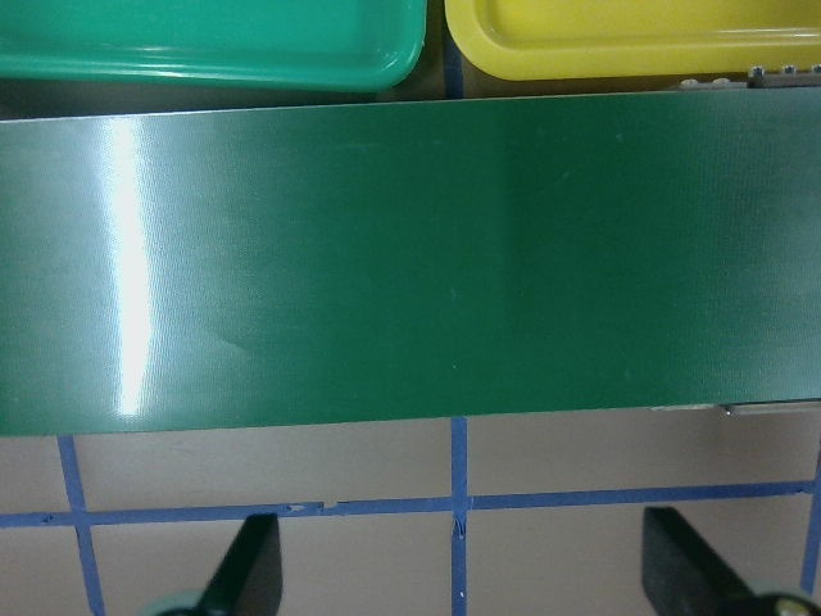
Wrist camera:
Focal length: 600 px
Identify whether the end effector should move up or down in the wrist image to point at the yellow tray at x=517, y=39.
Up.

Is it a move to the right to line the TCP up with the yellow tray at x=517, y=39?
Yes.

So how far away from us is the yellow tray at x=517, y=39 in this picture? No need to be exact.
12 inches.

